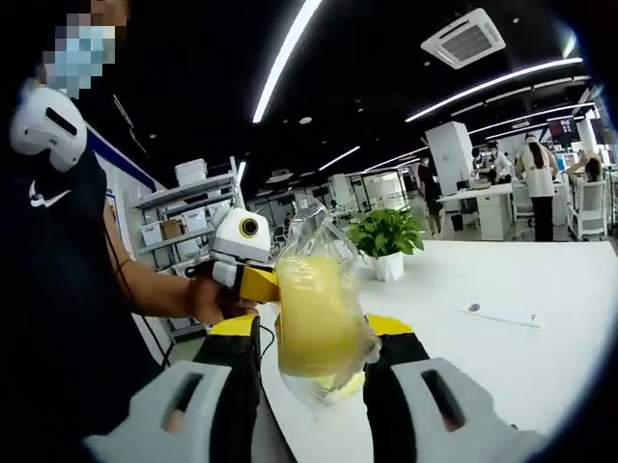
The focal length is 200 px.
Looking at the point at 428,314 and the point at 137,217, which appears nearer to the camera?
the point at 428,314

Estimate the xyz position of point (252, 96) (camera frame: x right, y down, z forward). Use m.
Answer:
(-0.816, -1.844, 2.334)

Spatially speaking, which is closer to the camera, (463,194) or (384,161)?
(463,194)

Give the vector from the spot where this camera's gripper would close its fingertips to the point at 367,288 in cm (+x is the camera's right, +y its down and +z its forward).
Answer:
(23.8, 21.1, 72.0)

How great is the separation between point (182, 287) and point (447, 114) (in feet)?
19.036

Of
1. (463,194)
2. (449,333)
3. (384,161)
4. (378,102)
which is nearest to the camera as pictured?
(449,333)

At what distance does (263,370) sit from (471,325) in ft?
1.967

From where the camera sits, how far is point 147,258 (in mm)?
2092

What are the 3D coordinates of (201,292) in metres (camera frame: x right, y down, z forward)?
(-0.148, 0.087, 0.237)

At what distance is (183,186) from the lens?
203.2 centimetres

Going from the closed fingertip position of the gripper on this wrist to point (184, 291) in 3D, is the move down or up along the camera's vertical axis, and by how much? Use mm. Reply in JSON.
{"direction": "down", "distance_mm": 41}

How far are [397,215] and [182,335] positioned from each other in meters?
3.029

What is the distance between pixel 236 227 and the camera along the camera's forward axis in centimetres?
24.8

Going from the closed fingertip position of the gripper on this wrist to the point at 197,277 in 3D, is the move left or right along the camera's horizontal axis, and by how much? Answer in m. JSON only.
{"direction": "left", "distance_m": 0.165}

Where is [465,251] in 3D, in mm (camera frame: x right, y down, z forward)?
(809, 119, 834)

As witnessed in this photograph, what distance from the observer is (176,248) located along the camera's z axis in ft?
9.919

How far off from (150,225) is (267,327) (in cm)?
214.1

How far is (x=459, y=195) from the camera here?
2.683 meters

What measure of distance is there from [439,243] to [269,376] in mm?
1155

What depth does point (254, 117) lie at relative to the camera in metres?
2.545

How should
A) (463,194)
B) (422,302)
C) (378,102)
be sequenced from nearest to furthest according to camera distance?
(422,302)
(463,194)
(378,102)

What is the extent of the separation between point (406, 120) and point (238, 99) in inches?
135.29

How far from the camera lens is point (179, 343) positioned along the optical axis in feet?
6.363

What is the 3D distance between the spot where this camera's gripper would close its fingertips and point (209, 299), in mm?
191

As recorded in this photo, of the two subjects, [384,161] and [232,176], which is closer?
[232,176]

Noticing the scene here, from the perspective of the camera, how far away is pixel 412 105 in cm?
320.7

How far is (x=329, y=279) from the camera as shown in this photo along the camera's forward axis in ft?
0.332
